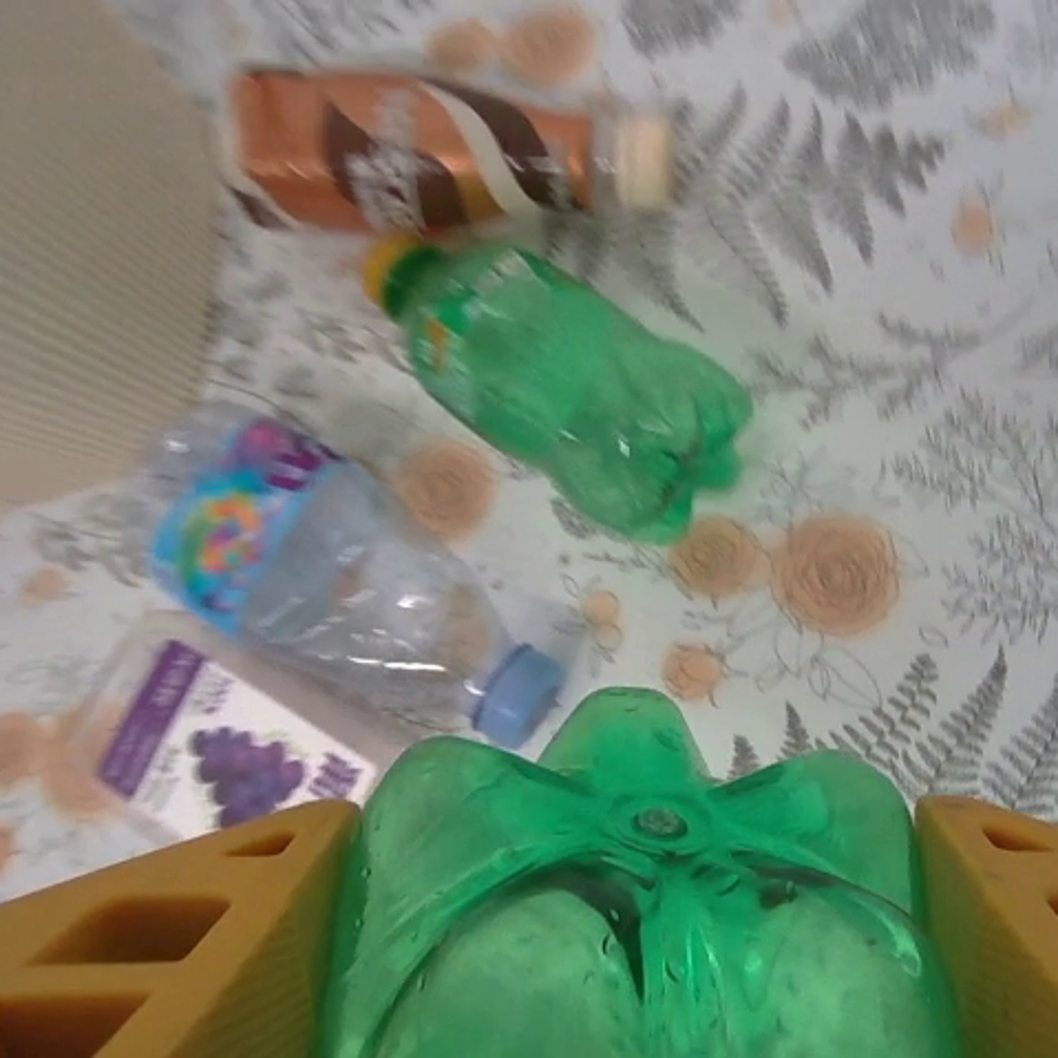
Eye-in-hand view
[request] what length is the white cap
Answer in cm. A rough figure will do.
[reply] 3 centimetres
[request] How long is the brown-labelled bottle located at 336,149, as best you can tell? Answer in cm. A rough figure will do.
[reply] 16 centimetres
[request] how wide the brown-labelled bottle located at 336,149 is? Answer in cm. A rough figure will do.
[reply] 5 centimetres
[request] How wide should I open the fingers to get around the white cap? Answer in cm. A rough figure will do.
[reply] 2 centimetres
[request] Tell me how far into the scene the green soda bottle located at 593,904 sits, measured from the camera. Answer in cm. A rough figure will do.
[reply] 7 centimetres
